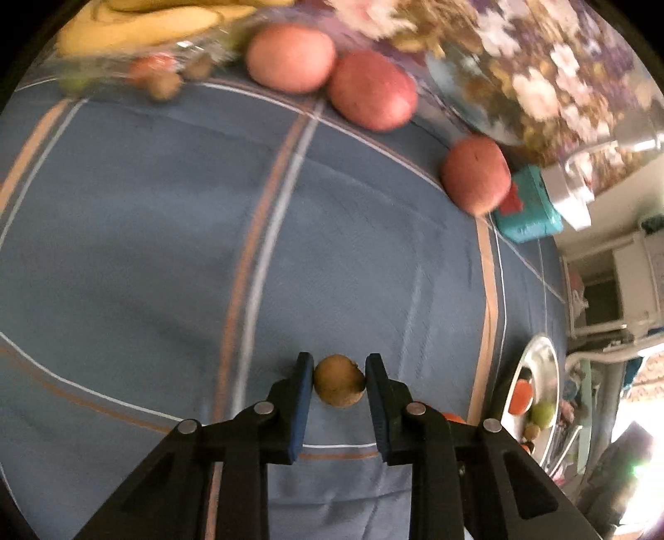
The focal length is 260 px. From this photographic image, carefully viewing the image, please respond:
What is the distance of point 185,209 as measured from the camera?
11.7cm

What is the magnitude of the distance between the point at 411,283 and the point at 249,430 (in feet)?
0.47

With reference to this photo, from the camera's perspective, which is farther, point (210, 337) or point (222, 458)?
point (210, 337)

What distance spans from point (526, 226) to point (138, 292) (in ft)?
1.23

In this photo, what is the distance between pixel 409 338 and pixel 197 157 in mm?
181

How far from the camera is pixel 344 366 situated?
0.373 feet

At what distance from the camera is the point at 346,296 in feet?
0.50

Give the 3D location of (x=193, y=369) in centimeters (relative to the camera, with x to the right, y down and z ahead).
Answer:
(-7.0, 3.9, 10.7)

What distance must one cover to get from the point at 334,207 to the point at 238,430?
0.450 feet

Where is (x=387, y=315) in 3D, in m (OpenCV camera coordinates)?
(0.033, 0.016, 0.162)

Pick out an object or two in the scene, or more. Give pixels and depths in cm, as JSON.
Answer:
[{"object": "small brown fruit", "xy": [339, 385], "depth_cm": 10.9}]

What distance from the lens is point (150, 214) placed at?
0.351 ft

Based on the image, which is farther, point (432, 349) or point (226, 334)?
point (432, 349)

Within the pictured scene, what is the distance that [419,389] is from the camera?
0.544 feet

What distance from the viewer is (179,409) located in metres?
0.10

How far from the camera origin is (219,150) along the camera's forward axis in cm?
13.0

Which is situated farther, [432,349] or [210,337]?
[432,349]

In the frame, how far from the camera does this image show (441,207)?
0.21 metres
